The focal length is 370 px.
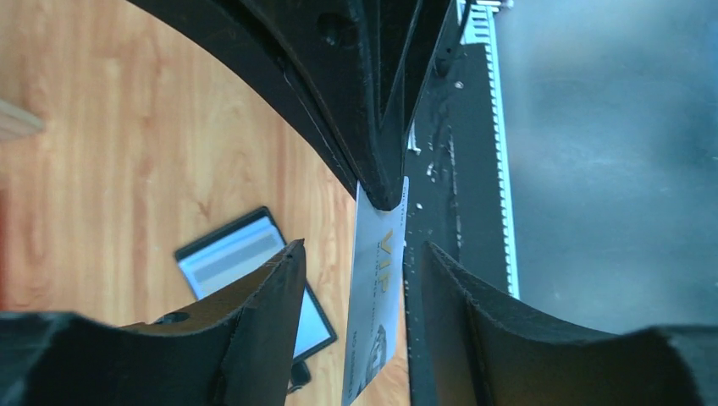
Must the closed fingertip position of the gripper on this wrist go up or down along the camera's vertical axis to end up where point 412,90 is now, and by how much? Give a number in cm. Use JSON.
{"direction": "up", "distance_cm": 5.7}

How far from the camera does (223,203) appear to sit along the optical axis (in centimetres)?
37.8

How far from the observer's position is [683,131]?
1.512ft

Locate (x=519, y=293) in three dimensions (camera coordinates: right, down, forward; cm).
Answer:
(17.3, 9.7, 40.9)

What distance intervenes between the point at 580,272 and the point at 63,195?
21.98 inches

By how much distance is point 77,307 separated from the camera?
34.8 centimetres

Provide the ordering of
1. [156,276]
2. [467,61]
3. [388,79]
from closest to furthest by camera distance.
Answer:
[388,79] < [156,276] < [467,61]

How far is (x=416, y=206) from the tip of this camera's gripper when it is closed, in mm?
262

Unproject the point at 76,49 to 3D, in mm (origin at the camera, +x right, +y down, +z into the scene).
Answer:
(-297, -162, 372)

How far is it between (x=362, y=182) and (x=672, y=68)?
21.87 inches

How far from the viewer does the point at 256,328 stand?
0.066 metres

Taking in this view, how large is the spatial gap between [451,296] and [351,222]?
1.005ft

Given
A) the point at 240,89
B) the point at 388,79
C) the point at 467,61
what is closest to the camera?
the point at 388,79

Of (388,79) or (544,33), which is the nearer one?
(388,79)

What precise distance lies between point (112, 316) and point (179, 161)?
0.540 feet

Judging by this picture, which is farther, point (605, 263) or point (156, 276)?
point (605, 263)

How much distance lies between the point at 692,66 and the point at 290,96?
60.5cm

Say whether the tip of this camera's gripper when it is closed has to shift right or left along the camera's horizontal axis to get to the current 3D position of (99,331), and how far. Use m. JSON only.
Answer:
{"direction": "left", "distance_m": 0.022}

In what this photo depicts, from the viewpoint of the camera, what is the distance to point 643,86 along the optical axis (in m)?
0.460

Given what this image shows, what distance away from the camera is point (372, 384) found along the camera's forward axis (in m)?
0.380

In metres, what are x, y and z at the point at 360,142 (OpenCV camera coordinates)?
(-0.002, -0.018, 0.103)

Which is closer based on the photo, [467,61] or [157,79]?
[157,79]

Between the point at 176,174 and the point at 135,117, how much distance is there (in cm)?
7.3

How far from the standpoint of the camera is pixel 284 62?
0.086m

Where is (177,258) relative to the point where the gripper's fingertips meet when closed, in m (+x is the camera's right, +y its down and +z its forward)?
(-0.185, 0.034, 0.211)

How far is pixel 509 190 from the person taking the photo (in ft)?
1.378

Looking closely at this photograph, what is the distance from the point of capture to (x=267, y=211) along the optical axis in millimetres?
376
